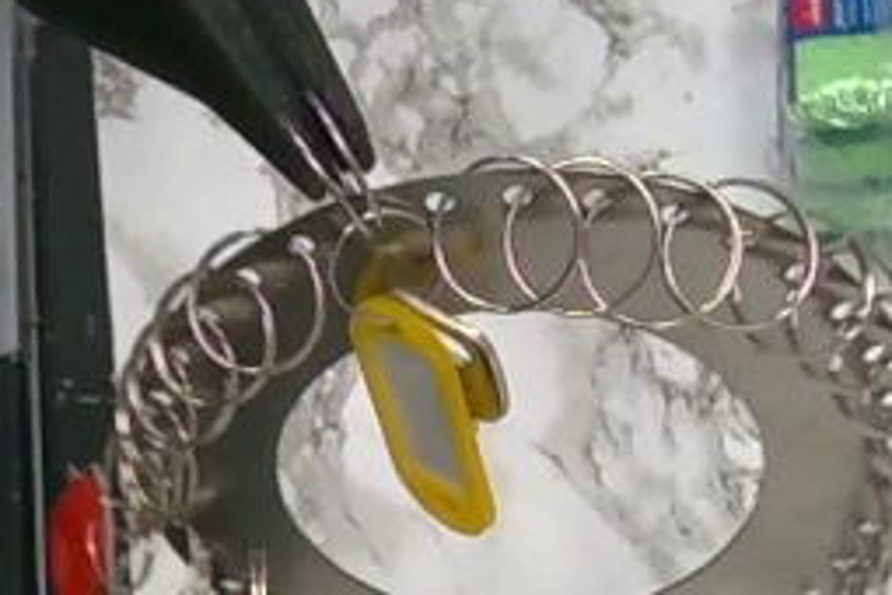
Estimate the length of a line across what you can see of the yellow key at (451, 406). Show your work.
Physical size ≈ 2.1 cm
Endpoints: (381, 430), (500, 390)
Size in pixels = √((500 - 381)² + (430 - 390)²) = 126 px
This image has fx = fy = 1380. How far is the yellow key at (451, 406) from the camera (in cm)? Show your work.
Depth = focal length · physical size / size in pixels = 1380 · 2.1 / 126 = 23.0 cm
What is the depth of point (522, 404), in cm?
46.0
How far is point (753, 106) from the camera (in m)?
0.516
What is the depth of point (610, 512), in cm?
42.5
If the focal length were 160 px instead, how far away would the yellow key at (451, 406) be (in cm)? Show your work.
Depth = focal length · physical size / size in pixels = 160 · 2.1 / 126 = 2.7 cm
